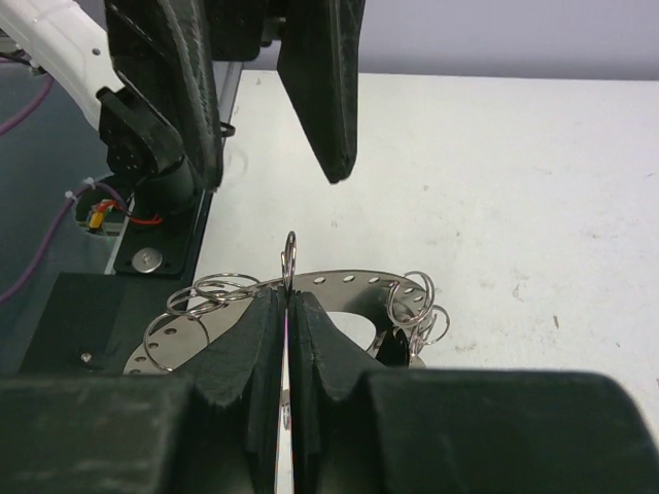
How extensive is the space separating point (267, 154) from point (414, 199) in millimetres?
184

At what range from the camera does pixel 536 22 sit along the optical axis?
620 mm

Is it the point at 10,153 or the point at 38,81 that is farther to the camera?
the point at 38,81

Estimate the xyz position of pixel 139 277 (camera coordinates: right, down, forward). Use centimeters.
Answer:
(-18.7, 3.0, 42.7)

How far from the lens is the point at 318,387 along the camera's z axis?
0.072 metres

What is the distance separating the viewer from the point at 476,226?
1.617ft

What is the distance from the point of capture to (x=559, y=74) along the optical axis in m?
0.683

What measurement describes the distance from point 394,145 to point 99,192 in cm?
35.4

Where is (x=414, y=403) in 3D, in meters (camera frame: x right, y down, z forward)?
(0.006, 0.011, 0.033)

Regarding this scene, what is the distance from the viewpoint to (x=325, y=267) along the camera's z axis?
45.0 cm

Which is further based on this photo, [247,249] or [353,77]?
[247,249]

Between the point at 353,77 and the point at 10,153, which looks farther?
the point at 10,153

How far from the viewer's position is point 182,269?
17.00 inches

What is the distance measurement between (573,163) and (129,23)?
1.798ft

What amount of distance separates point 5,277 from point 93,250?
8.6cm

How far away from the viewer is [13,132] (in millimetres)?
541

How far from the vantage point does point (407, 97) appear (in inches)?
24.59

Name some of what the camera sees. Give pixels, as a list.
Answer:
- flat grey metal keyring [343,278]
